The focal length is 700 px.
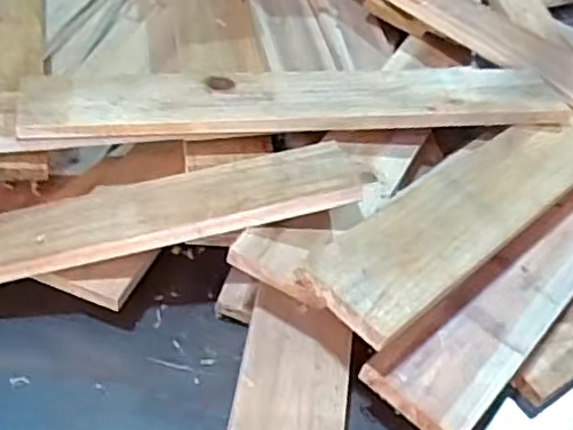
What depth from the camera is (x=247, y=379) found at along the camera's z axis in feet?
1.631

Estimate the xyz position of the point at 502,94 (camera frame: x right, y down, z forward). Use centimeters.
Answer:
(20.7, -11.6, 67.6)

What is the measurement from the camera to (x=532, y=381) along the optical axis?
547 mm

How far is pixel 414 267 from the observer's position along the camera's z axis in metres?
0.493

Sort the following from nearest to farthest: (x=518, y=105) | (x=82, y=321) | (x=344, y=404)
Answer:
1. (x=344, y=404)
2. (x=82, y=321)
3. (x=518, y=105)

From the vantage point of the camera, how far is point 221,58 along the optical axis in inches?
30.05

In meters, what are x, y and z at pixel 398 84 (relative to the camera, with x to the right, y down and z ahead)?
(0.106, -0.124, 0.668)

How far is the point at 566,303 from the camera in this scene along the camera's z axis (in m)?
0.576

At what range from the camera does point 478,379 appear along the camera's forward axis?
1.623 feet

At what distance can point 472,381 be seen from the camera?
1.612ft

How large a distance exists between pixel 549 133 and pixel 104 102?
40.9 cm

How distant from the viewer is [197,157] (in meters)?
0.606

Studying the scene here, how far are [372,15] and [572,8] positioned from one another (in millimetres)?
395

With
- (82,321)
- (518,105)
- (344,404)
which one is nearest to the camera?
(344,404)

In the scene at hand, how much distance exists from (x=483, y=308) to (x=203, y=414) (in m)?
0.228

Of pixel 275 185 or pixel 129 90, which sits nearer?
pixel 275 185

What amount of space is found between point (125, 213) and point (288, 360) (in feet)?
0.546

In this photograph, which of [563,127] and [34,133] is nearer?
[34,133]

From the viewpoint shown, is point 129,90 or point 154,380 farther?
point 129,90

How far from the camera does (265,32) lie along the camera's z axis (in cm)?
78.8

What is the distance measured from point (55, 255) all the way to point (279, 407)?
0.196m

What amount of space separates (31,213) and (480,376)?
366 millimetres

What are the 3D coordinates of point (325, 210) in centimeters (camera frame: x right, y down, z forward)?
(2.9, -0.3, 51.8)
